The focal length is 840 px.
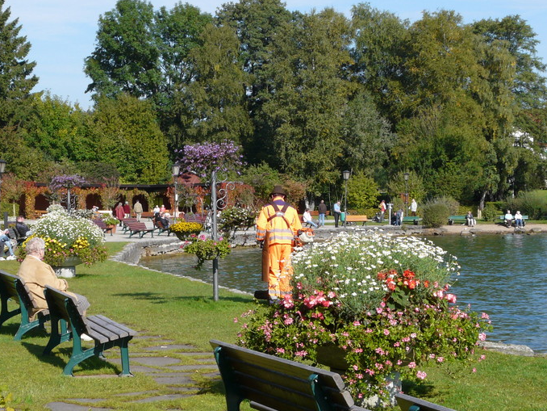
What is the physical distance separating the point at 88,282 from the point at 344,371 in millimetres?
12014

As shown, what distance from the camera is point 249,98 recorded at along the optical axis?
68.7m

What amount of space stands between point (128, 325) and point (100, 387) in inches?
166

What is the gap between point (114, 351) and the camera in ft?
31.0

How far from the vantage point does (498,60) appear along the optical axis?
6254 centimetres

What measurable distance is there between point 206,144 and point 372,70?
93.2 feet

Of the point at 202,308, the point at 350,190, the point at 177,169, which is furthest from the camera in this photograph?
the point at 350,190

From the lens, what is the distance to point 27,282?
984 centimetres

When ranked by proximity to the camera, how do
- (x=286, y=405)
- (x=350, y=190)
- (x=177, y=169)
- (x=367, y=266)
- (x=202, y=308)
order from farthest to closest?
(x=350, y=190) > (x=177, y=169) > (x=202, y=308) > (x=367, y=266) > (x=286, y=405)

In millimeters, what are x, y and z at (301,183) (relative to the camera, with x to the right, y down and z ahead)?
(1810, -1419, 55341)

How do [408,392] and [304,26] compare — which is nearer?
[408,392]

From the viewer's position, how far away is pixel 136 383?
7.65 metres

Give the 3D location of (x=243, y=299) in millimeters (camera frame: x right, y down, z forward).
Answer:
(-545, 1702, 15114)

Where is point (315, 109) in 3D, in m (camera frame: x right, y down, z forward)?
(3.00, -6.84, 60.62)

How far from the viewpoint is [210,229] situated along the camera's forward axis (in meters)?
16.3

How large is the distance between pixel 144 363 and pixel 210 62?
5786 centimetres

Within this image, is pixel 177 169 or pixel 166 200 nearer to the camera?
pixel 177 169

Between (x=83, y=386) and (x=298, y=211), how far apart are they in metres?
55.4

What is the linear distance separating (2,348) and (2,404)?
241 inches

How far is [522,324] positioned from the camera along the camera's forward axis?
51.5 feet

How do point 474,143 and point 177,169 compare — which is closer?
point 177,169

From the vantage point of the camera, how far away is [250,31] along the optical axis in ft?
229

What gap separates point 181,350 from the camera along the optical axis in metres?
9.60
